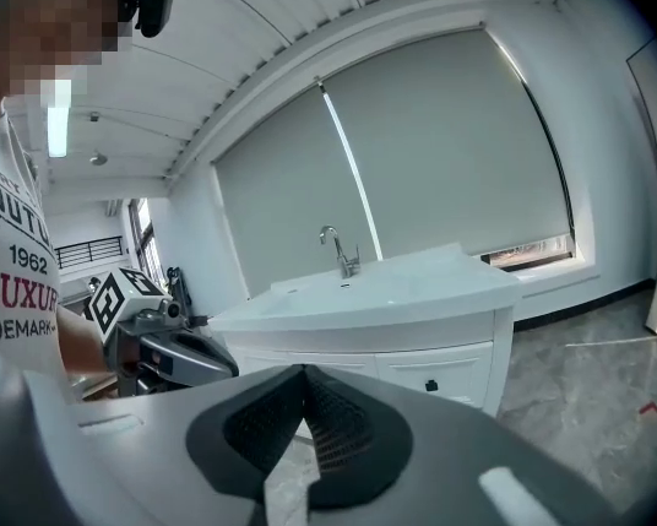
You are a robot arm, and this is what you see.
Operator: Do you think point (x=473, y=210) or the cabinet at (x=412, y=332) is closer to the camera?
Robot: the cabinet at (x=412, y=332)
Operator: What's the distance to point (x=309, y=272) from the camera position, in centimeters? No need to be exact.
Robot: around 199cm
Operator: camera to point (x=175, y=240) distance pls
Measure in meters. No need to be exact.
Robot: around 2.71m
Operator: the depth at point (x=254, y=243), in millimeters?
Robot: around 2211mm
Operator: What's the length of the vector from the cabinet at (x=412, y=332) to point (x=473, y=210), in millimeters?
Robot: around 1448mm
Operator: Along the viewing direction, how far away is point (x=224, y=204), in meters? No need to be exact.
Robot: around 2.30m
